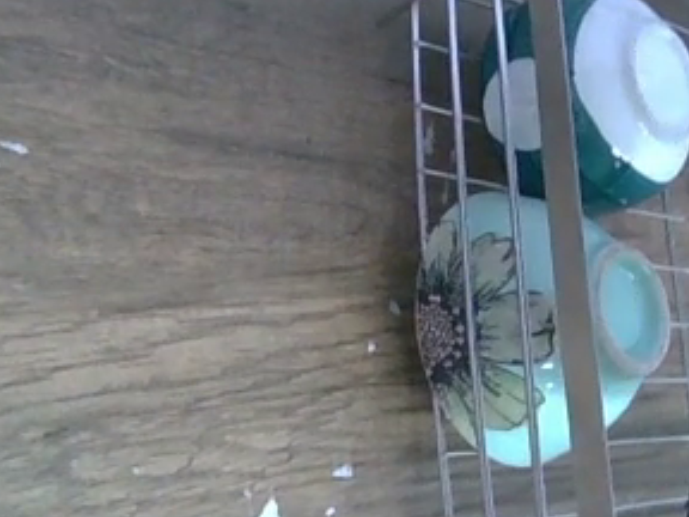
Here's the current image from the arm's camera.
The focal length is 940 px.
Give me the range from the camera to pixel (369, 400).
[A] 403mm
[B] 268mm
[A] 403mm

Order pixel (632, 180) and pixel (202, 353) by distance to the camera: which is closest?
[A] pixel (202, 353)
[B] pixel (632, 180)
[A] pixel (202, 353)

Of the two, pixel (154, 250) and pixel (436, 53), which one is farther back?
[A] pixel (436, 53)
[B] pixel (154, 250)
[A] pixel (436, 53)

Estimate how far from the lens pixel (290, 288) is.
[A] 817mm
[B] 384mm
[B] 384mm

